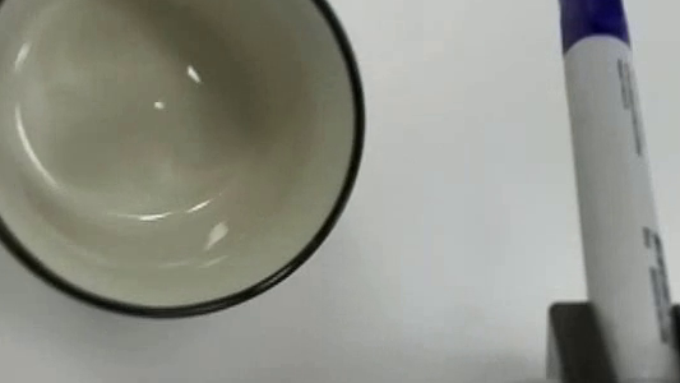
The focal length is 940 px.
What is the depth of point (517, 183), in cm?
37.3
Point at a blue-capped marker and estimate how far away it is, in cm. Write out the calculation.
Location: (613, 179)
Opposite edges: (577, 195), (651, 185)
Apparent size = √((651 − 577)² + (195 − 185)²) = 75 px
Actual size ≈ 1.4 cm
Distance = focal length × actual size ÷ apparent size = 940 × 1.4 ÷ 75 = 17.5 cm
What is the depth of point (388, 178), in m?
0.349
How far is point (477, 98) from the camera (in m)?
0.359
